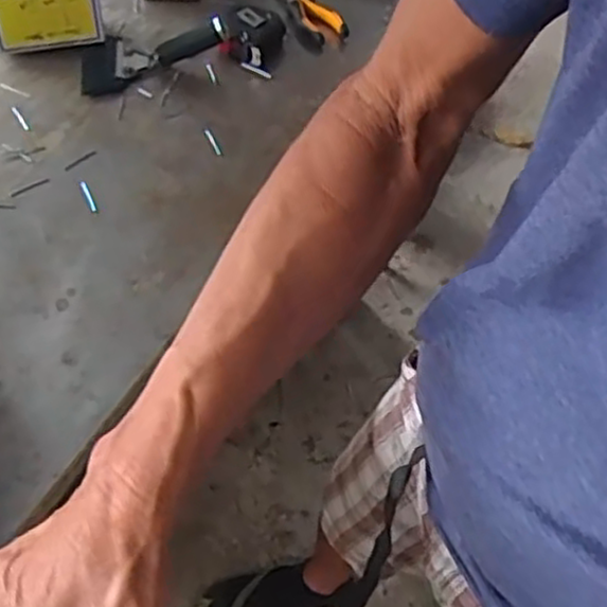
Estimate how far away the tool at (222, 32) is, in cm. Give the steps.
Opposite edges: (80, 63), (284, 37)
Physical size across the line of sight ≈ 25.0 cm
Size in the image = √((284 - 80)² + (63 - 37)²) = 206 px
Focal length ≈ 780 px
Distance = focal length × physical size / size in the image = 780 × 25.0 / 206 = 94.7 cm
